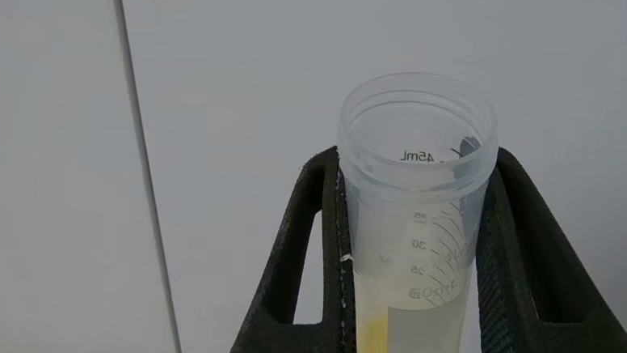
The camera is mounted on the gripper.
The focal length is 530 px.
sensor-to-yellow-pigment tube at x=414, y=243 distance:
10.9 cm.
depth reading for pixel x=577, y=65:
27.3 cm.
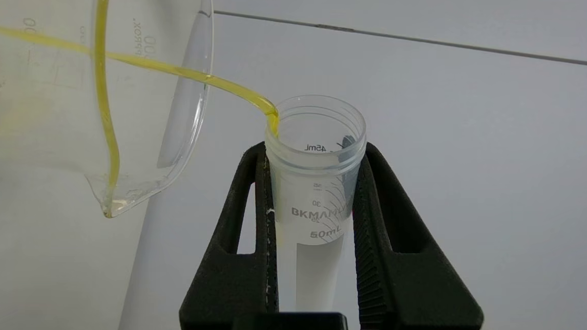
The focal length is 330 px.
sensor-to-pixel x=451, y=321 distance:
9.0 cm.
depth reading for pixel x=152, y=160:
34.4 cm.
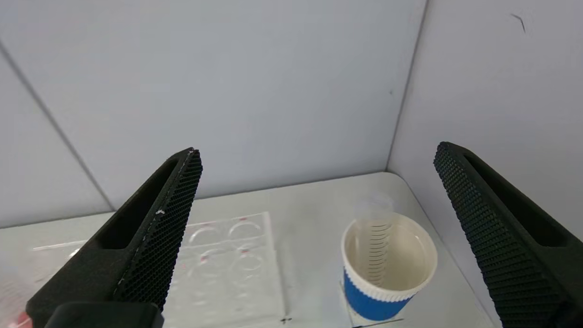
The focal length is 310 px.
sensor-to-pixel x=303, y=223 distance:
38.7 cm.
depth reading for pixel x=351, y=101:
37.9 cm.
